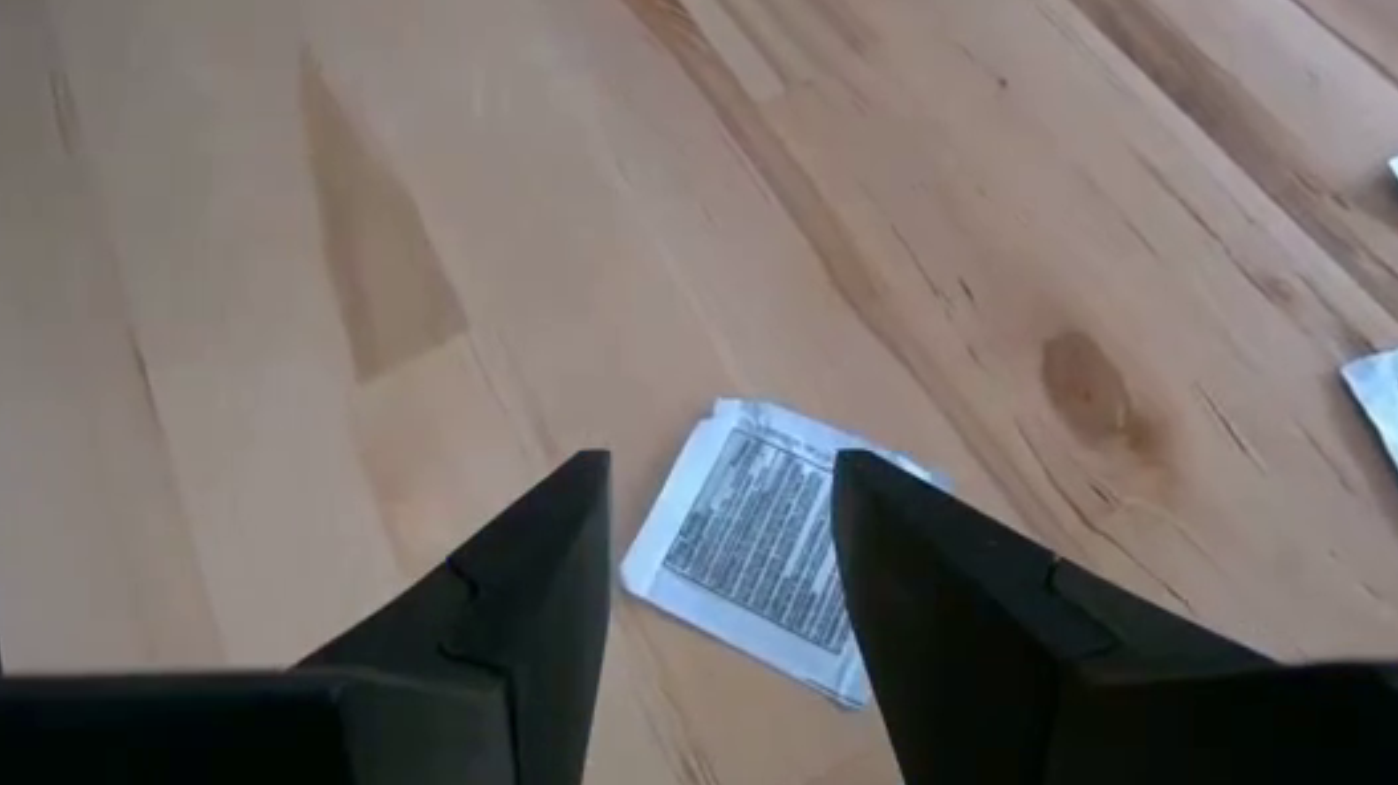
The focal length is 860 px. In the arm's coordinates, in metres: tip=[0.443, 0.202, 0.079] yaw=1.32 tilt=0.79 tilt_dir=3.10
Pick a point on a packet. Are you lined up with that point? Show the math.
Packet: at (762, 550)
Where the gripper would land if it went straight down: (783, 571)
Gap right in the picture ~ -0.004 m
Gap up in the picture ~ 0.004 m
Picture right, in the arm's axes = (cos(yaw), sin(yaw)) = (cos(1.32), sin(1.32)) = (0.248, 0.969)
Picture up, in the arm's axes = (-sin(yaw), cos(yaw)) = (-0.969, 0.248)
Move = gap right * picture right + gap up * picture up = -0.004 * (0.248, 0.969) + 0.004 * (-0.969, 0.248) = (-0.005, -0.003) m
New position = tip + move = (0.443, 0.202) + (-0.005, -0.003) = (0.438, 0.199) m
Length of the move = sqrt((-0.005)**2 + (-0.003)**2) = 0.006 m
Lined up (within 0.02 m)? 0.006 < 0.02, so yes
